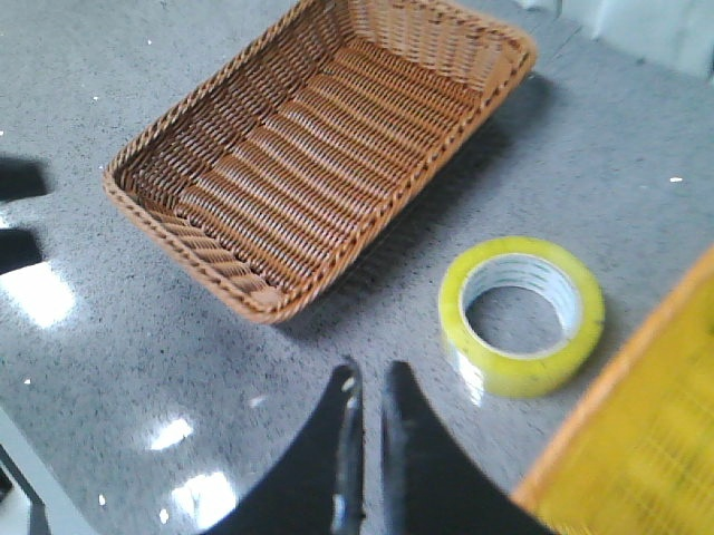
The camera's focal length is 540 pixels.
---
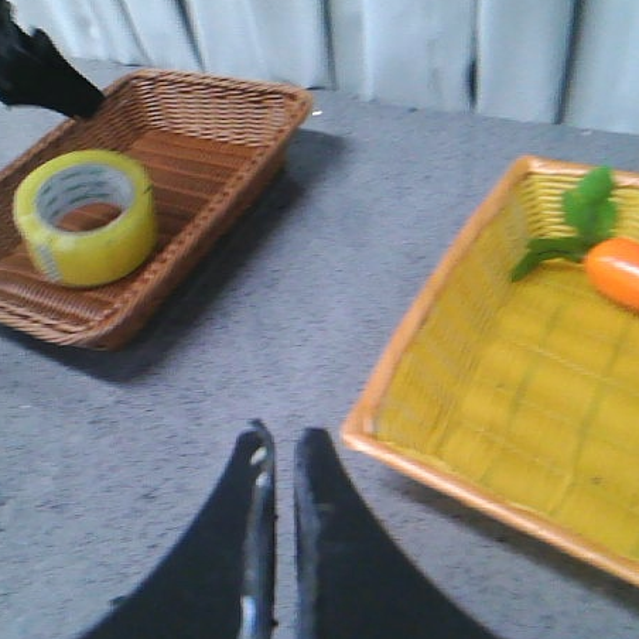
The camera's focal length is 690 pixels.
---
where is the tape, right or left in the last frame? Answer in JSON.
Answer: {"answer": "left"}
